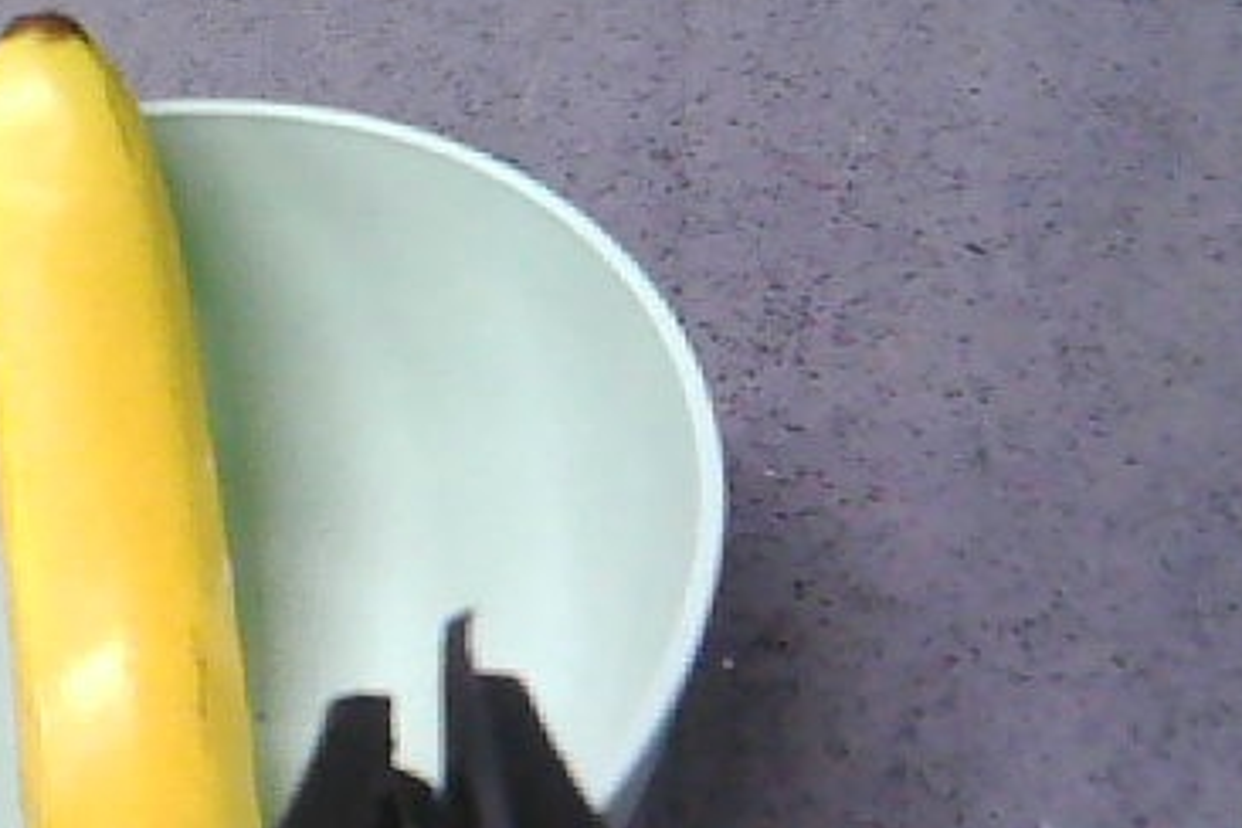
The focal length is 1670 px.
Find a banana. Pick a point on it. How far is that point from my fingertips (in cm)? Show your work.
Where the fingertips would meet: pixel (442, 816), depth ≈ 11.7 cm
Banana: pixel (127, 660), depth ≈ 28.0 cm
Forward = object depth - fingertip depth = 28.0 - 11.7 = 16.3 cm
Right of the fingertips ≈ -4.9 cm
Down from the fingertips ≈ 1.9 cm
Total distance = sqrt(forward^2 + right^2 + down^2) = sqrt(16.3^2 + (-4.9)^2 + 1.9^2) = 17.1 cm
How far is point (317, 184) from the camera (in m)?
0.320
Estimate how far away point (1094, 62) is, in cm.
46.6
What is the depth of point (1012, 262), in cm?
41.1
